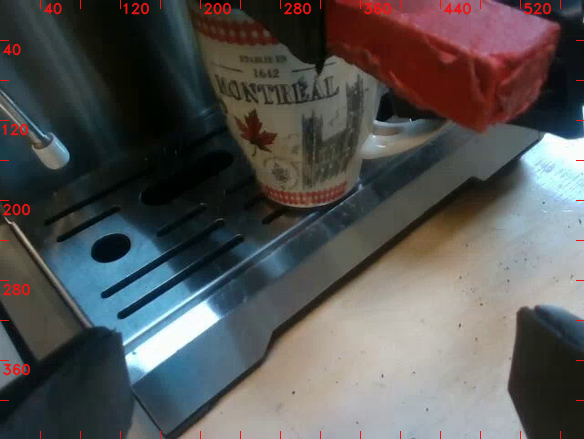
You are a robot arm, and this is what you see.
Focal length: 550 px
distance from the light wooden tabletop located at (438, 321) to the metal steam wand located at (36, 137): 217 millimetres
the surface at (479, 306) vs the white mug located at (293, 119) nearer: the white mug located at (293, 119)
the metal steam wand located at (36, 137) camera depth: 264 millimetres
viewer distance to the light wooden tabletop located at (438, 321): 287 millimetres
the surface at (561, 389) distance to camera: 96 millimetres
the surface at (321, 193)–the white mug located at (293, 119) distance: 53 millimetres
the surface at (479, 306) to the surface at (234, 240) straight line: 133 millimetres
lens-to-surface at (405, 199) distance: 292 millimetres
